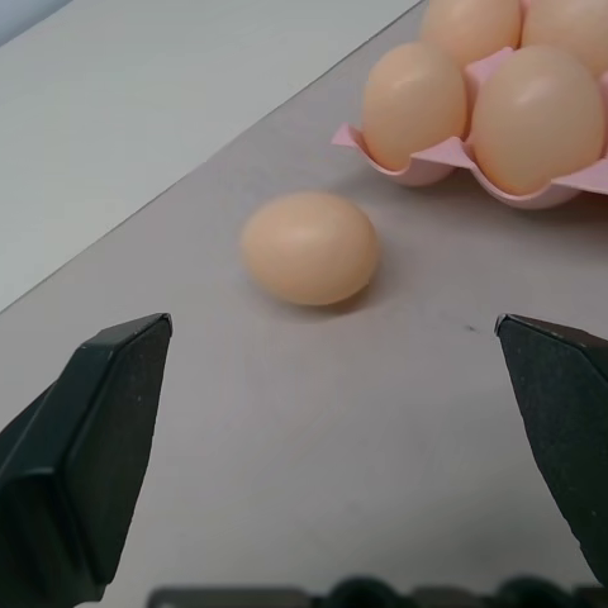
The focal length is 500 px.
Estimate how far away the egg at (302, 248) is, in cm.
17.0
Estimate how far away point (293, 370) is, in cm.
16.9
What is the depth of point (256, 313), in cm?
18.9
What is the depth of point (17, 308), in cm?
23.5
